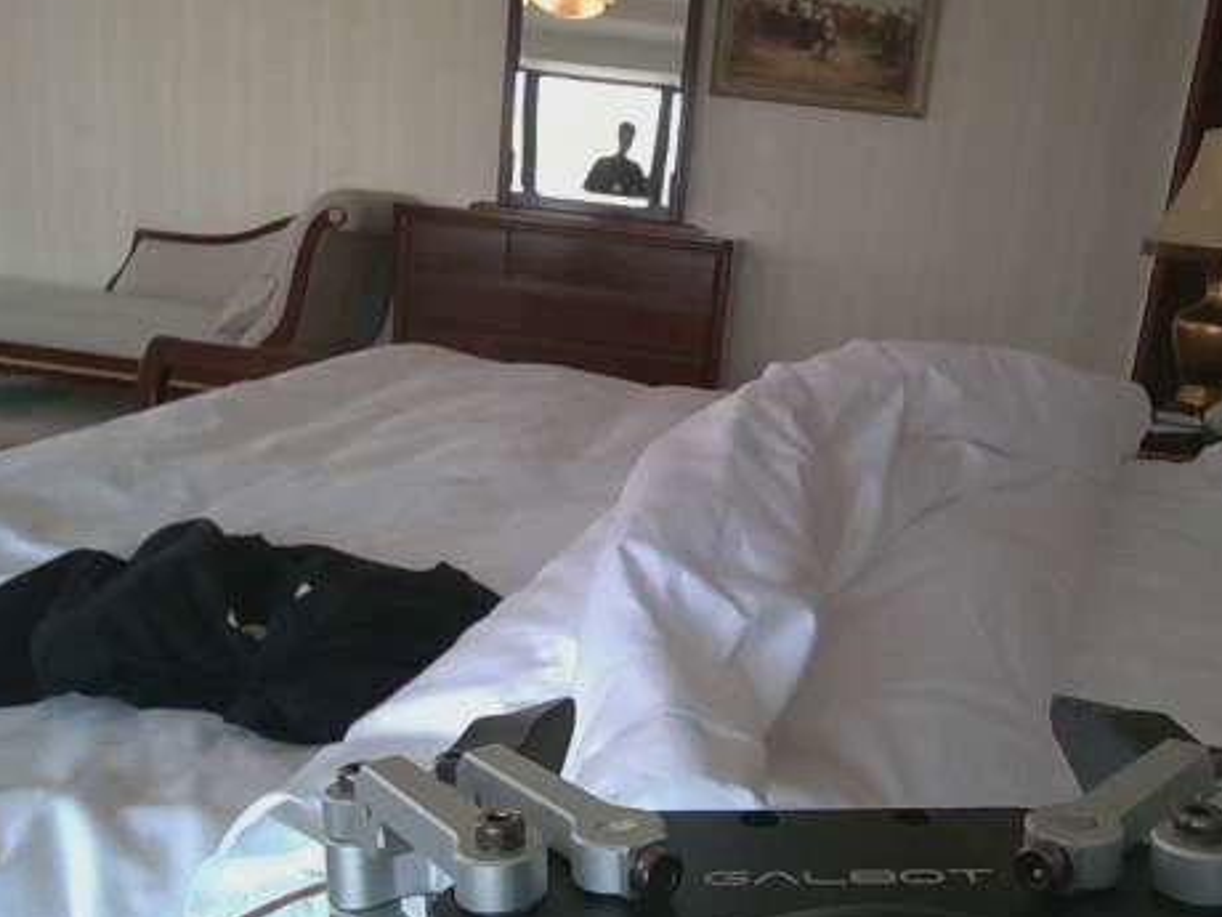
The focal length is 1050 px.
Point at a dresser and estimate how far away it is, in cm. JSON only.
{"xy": [599, 293], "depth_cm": 350.9}
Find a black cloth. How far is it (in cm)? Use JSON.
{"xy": [285, 639], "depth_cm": 73.9}
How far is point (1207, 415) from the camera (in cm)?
242.3
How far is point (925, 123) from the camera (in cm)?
377.1
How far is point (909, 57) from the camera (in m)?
3.713
